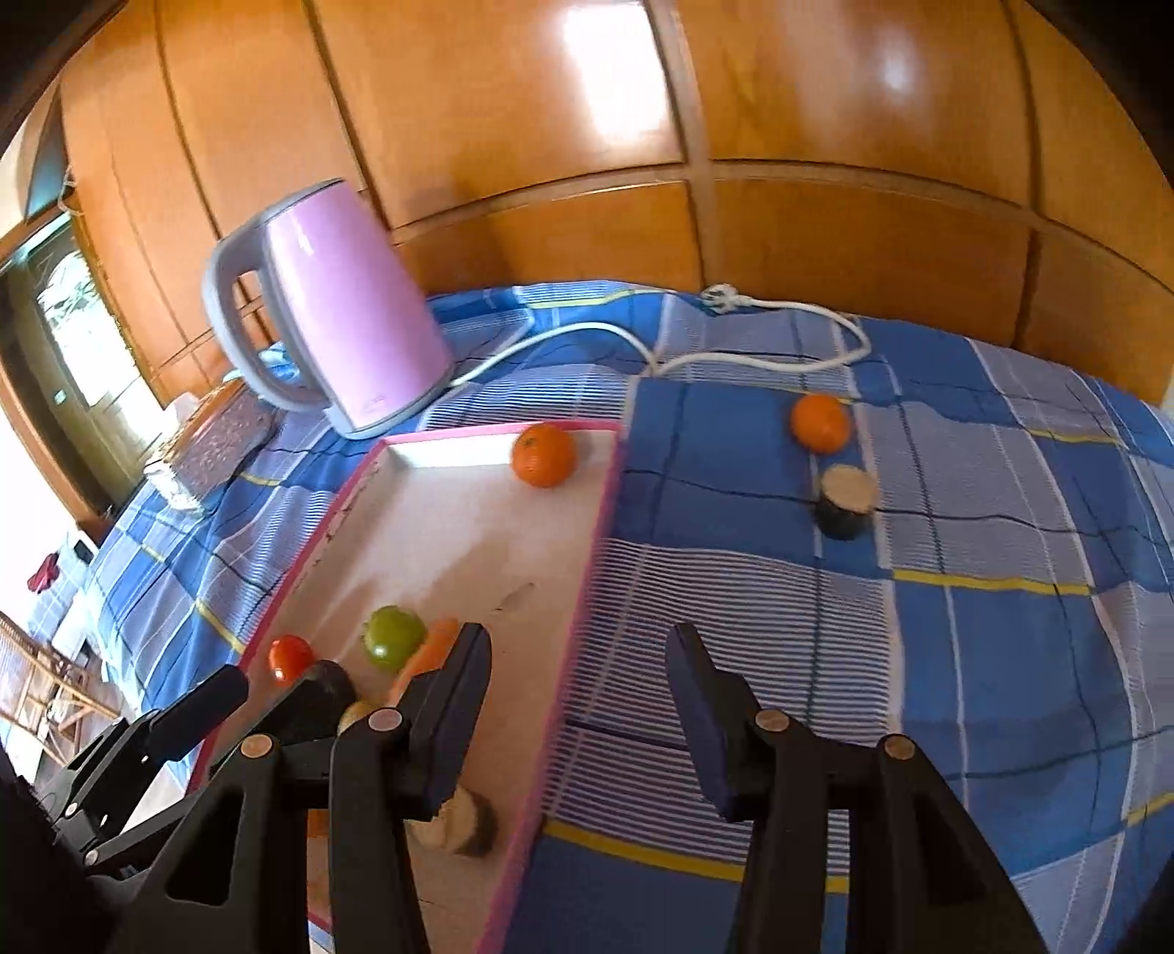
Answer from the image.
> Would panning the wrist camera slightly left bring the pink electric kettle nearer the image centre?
Yes.
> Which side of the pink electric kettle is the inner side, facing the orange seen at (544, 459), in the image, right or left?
Right.
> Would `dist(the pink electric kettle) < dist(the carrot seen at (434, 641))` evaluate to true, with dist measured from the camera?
No.
